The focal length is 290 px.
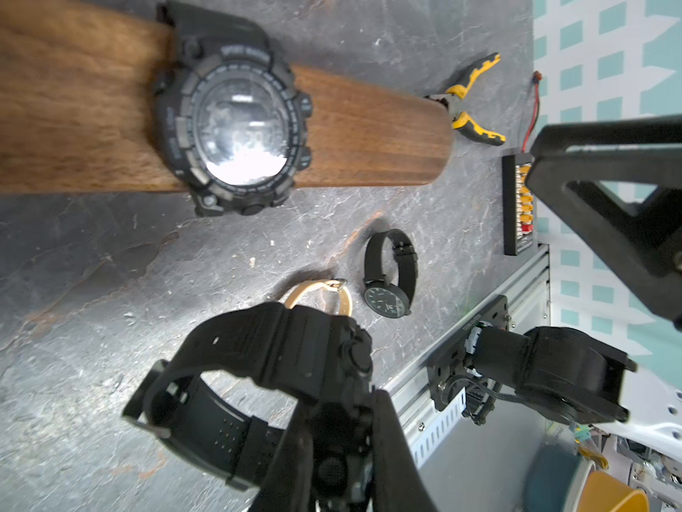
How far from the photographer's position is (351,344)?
0.093m

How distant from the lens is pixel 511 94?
0.423 metres

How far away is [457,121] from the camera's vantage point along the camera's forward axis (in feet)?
1.037

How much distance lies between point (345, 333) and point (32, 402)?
16.1 centimetres

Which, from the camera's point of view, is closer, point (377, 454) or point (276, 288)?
point (377, 454)

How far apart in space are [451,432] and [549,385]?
0.145 metres

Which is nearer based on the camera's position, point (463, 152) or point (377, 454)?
point (377, 454)

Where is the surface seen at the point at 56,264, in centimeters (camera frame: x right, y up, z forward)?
(-13.8, -0.4, 14.0)

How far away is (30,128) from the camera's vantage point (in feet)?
0.241

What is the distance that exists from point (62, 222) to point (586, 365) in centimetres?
43.0

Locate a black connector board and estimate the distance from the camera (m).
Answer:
[516,208], 0.422 m

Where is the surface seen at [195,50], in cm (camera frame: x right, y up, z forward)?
(-4.1, 5.3, 7.9)

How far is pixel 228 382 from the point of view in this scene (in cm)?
19.7

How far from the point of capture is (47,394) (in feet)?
0.469

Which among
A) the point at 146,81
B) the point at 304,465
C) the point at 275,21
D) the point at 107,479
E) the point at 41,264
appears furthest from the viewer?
the point at 275,21

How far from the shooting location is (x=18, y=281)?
0.133m

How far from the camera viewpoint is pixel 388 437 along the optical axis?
7.0 centimetres

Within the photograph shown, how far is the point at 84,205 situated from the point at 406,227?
251 mm
